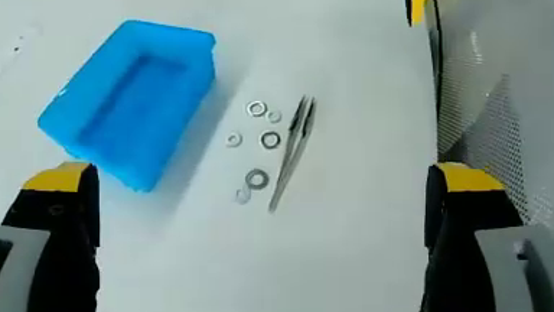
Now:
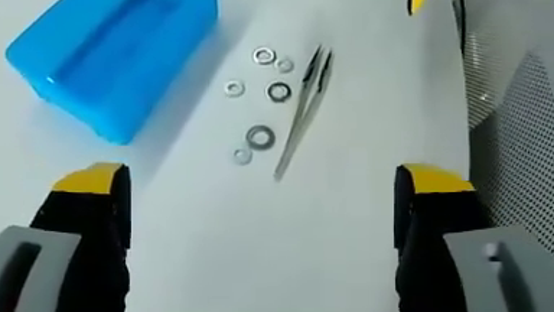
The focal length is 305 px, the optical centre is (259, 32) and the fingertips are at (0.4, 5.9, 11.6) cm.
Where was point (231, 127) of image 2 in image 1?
[232, 172]
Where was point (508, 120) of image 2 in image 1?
[474, 144]
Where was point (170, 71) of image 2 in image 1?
[178, 130]
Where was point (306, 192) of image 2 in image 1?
[297, 221]
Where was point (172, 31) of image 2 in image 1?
[176, 96]
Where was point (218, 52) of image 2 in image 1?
[218, 109]
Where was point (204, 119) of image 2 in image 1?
[209, 167]
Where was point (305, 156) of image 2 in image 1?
[294, 192]
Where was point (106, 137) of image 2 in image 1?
[132, 187]
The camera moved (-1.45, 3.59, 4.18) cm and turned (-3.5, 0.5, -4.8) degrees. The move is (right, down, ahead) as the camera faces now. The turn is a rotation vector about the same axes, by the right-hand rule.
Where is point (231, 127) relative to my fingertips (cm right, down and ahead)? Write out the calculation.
Match in image 1: (232, 172)
Lens distortion: too large to triangulate
Estimated depth ≈ 20.0 cm
Right of the camera ≈ -1.9 cm
Down from the camera ≈ 6.5 cm
From the fingertips = (right, down, depth) - fingertips = (-1.9, 6.5, 20.0) - (0.4, 5.9, 11.6) = (-2.3, 0.6, 8.4) cm
Would closing now pinch that exact spot? no
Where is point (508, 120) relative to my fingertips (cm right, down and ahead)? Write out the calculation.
Match in image 1: (474, 144)
Lens distortion: too large to triangulate
Estimated depth ≈ 18.2 cm
Right of the camera ≈ 20.6 cm
Down from the camera ≈ 7.3 cm
From the fingertips = (right, down, depth) - fingertips = (20.6, 7.3, 18.2) - (0.4, 5.9, 11.6) = (20.2, 1.4, 6.6) cm
Would closing now pinch that exact spot? no
